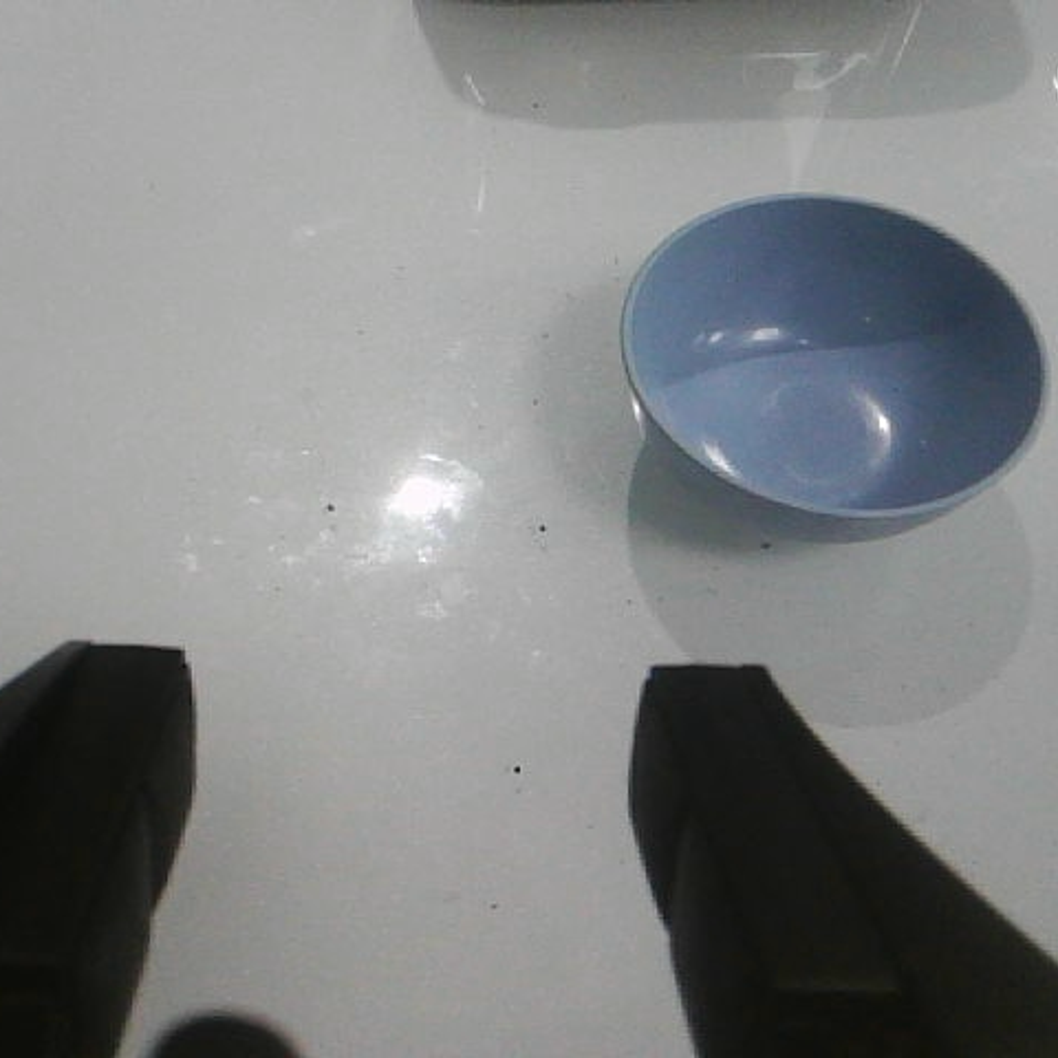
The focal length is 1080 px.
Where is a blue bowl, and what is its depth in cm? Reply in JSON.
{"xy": [834, 360], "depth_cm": 40.9}
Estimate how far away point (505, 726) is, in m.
0.35
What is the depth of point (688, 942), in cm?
9.2
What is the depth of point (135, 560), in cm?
38.7
